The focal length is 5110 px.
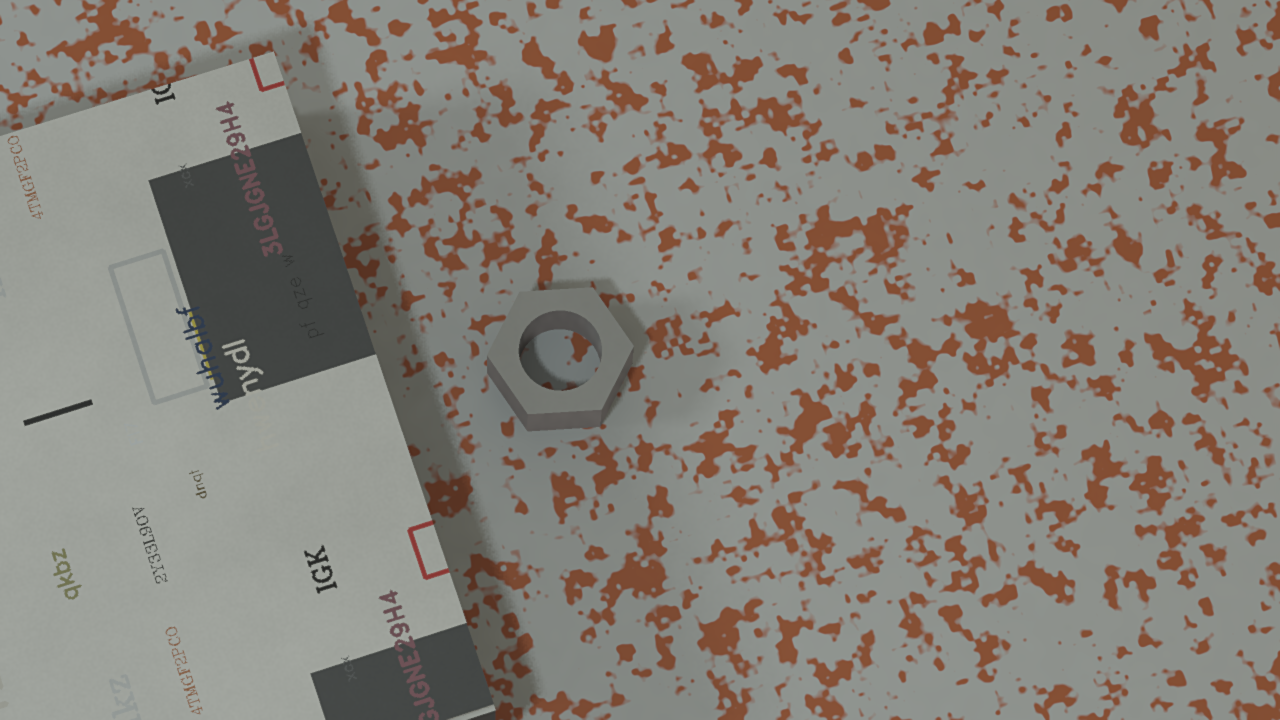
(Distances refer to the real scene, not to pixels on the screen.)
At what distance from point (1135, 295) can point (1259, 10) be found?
0.223ft

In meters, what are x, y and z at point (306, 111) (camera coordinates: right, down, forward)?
(-0.069, -0.051, 1.052)

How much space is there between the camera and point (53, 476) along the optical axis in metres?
0.993

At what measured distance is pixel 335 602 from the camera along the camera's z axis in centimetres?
98.8

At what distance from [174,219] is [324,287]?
0.033 metres

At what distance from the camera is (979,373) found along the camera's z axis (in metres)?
1.041

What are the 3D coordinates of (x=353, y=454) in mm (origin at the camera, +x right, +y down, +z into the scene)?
(-56, 18, 996)

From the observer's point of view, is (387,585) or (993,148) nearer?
(387,585)

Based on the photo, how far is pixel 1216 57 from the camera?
1.061m

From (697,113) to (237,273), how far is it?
10.9 centimetres

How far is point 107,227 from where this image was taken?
3.304ft

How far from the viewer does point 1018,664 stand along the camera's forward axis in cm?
102.4

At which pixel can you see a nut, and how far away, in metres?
[569, 316], 1.031 metres

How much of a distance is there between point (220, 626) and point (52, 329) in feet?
0.225

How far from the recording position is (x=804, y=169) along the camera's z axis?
105.2cm

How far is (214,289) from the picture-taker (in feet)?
3.295

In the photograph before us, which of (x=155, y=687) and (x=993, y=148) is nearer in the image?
(x=155, y=687)
